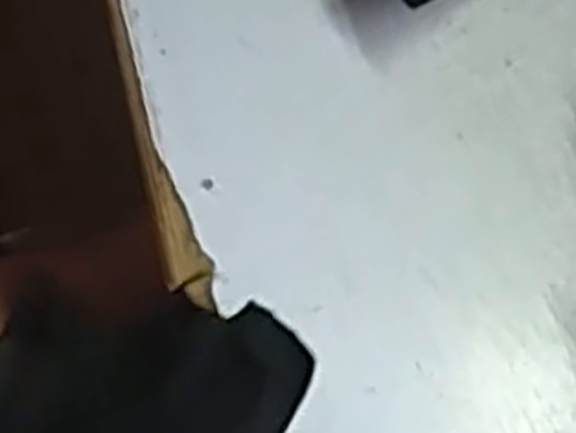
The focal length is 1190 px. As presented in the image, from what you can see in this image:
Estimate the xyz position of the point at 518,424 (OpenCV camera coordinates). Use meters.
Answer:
(0.053, 0.048, 0.271)

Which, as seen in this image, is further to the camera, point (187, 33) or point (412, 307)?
point (187, 33)

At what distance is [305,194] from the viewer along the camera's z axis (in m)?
0.296

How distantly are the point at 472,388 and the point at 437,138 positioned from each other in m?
0.066

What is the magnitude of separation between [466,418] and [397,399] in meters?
0.016

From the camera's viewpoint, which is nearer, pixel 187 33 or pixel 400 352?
pixel 400 352

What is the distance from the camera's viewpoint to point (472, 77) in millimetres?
311

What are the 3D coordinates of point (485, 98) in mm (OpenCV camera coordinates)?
(52, -31, 309)

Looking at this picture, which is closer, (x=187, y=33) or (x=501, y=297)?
(x=501, y=297)

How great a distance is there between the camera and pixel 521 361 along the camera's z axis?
0.278 m

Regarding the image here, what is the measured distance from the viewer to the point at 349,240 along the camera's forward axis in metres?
0.291

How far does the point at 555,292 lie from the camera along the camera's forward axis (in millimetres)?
286

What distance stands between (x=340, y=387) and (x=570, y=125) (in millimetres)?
94

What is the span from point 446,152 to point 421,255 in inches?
1.16

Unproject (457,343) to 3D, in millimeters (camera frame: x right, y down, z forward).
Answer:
(40, 30, 282)

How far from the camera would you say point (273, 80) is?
0.309 m

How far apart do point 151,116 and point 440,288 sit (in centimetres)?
8.4

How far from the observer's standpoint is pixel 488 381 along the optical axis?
0.908 ft

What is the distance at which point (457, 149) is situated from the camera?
0.995 ft

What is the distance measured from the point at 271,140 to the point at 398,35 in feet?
0.153

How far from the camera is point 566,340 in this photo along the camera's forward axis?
0.280 m
